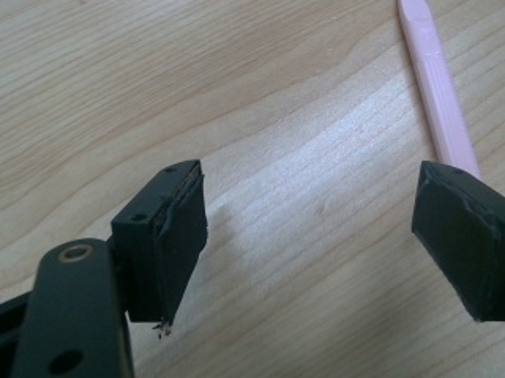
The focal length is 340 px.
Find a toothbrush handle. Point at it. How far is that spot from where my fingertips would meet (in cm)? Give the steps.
Where the fingertips would meet: at (319, 195), depth ~ 11.2 cm
Toothbrush handle: at (439, 95), depth ~ 13.8 cm
Ahead = object depth - fingertip depth = 13.8 - 11.2 = 2.6 cm
Right of the fingertips ~ 5.1 cm
Down from the fingertips ~ -4.0 cm
Distance = sqrt(ahead**2 + right**2 + down**2) = sqrt(2.6**2 + 5.1**2 + (-4.0)**2) = 7.0 cm
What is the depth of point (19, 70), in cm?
14.0
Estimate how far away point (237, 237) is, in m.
0.124
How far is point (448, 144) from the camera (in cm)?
13.4
